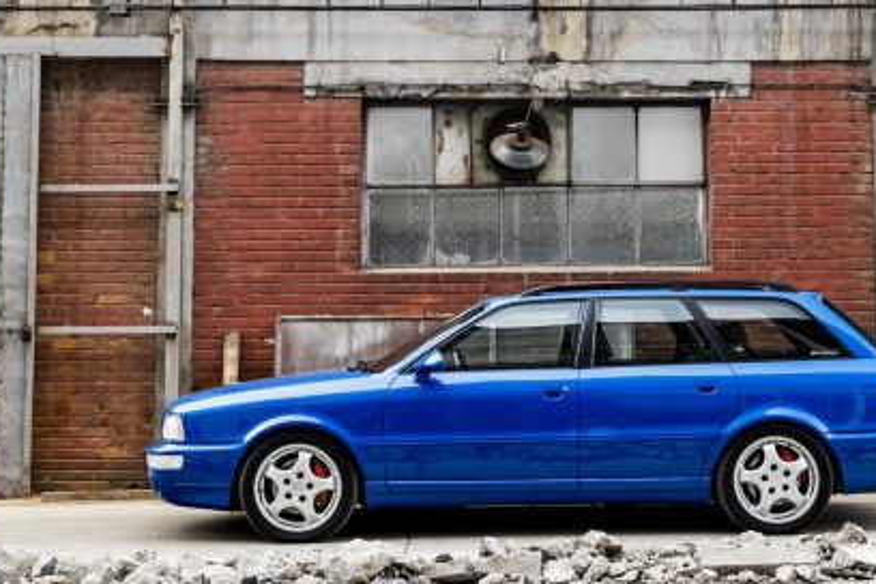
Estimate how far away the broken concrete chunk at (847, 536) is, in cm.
703.3
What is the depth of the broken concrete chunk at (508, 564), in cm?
654.3
